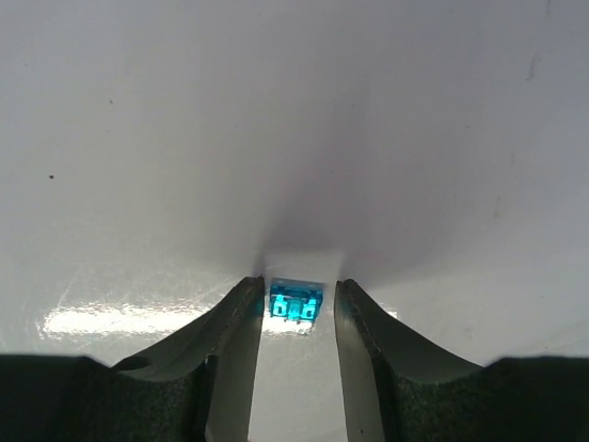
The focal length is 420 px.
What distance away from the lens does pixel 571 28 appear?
11.8 cm

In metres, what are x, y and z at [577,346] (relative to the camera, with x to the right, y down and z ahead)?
(0.114, 0.050, 0.162)

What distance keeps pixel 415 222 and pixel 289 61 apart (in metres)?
0.066

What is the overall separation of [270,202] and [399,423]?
0.096 meters

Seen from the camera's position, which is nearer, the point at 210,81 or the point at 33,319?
the point at 210,81

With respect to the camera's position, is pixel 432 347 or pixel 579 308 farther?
pixel 579 308

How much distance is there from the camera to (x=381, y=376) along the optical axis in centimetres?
6.6

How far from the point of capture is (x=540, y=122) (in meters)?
0.128

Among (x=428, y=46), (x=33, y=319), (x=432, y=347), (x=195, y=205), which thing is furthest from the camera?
(x=33, y=319)

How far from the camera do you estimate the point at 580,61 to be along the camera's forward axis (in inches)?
4.77

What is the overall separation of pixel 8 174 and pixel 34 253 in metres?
0.029

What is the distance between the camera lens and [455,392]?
0.042 metres

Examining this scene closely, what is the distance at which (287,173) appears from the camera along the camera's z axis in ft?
0.447

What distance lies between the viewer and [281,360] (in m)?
0.167

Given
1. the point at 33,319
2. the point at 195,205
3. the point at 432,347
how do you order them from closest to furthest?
the point at 432,347 → the point at 195,205 → the point at 33,319

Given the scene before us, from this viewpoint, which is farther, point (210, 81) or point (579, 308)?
point (579, 308)

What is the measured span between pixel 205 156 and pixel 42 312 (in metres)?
0.091

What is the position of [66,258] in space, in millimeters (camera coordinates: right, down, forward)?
(-81, 14, 151)

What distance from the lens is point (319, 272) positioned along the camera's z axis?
15.0 cm

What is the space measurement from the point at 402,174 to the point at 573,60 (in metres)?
0.058

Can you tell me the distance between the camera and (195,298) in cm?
15.6

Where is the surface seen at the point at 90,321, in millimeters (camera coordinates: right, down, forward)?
(-79, 39, 161)

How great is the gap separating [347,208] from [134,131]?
7.2 centimetres
